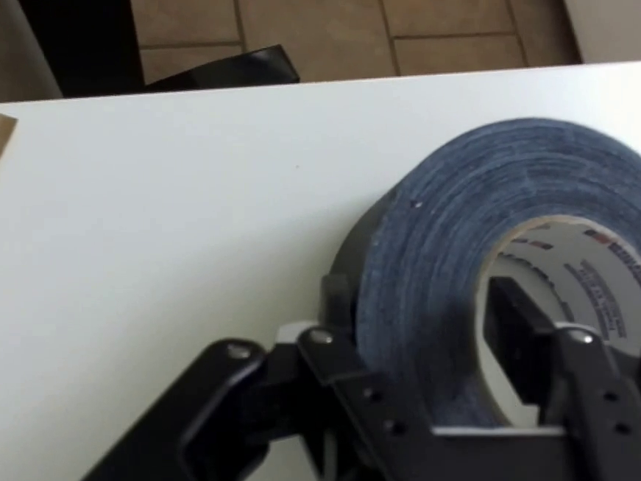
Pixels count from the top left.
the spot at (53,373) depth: 18.5 cm.
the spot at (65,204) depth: 20.0 cm.
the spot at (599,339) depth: 12.6 cm.
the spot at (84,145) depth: 20.7 cm.
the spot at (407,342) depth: 16.8 cm.
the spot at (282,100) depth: 23.1 cm.
